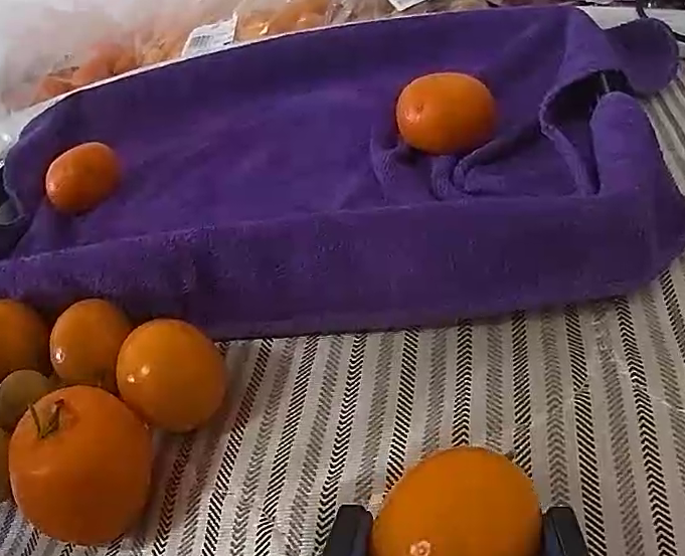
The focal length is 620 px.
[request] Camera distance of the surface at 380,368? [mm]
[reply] That's 177 millimetres.
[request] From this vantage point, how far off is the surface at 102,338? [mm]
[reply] Roughly 188 millimetres.
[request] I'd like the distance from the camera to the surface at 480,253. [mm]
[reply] Estimated at 165 millimetres.
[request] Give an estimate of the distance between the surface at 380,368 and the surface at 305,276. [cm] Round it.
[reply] It comes to 3 centimetres.
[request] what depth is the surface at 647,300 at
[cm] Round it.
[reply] Close to 17 centimetres.
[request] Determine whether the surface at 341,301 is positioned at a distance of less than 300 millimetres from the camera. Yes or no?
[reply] Yes.
